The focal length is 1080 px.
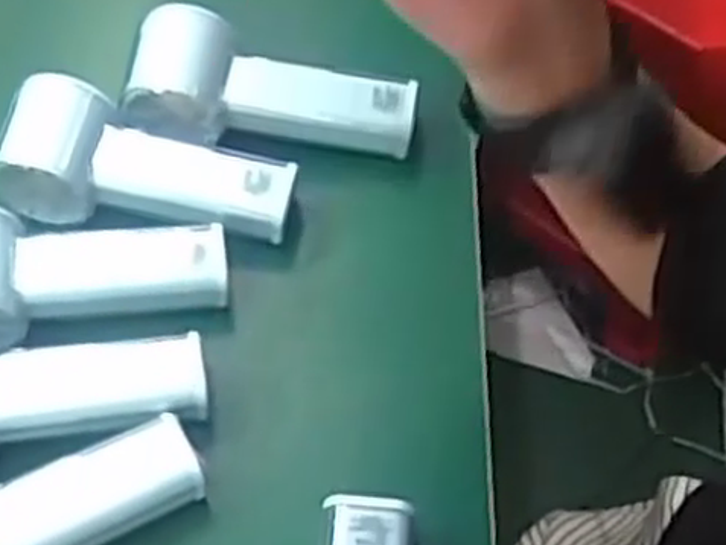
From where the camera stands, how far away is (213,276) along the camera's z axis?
52.3 cm

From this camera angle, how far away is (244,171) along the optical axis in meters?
0.546

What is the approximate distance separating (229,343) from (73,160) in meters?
0.119

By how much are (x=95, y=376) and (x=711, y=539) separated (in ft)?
1.112

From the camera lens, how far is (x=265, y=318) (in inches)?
21.58

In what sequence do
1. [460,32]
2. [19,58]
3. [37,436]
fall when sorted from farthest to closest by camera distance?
[19,58] → [37,436] → [460,32]

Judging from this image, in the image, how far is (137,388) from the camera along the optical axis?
0.479m

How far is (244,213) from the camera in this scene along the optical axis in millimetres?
543

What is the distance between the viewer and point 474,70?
37.2 cm

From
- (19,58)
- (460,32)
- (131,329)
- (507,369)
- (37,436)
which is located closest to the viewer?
(460,32)

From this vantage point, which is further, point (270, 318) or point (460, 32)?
point (270, 318)

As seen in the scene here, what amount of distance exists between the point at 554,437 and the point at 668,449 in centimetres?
13.7

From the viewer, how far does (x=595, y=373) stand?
1.377 meters

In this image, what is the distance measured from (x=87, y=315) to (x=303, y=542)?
152 millimetres

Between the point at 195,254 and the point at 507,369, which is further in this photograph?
the point at 507,369

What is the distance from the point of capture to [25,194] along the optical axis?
21.94 inches

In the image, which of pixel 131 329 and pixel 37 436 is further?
pixel 131 329

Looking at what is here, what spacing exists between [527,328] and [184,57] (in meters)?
0.899

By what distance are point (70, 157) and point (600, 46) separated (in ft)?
0.919

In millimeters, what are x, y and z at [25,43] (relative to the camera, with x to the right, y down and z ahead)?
(-215, -145, 686)

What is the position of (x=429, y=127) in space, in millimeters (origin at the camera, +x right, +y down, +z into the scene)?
(35, -77, 587)

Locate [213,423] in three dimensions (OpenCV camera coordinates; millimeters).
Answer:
(-71, 72, 505)

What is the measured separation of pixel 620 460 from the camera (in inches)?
53.10
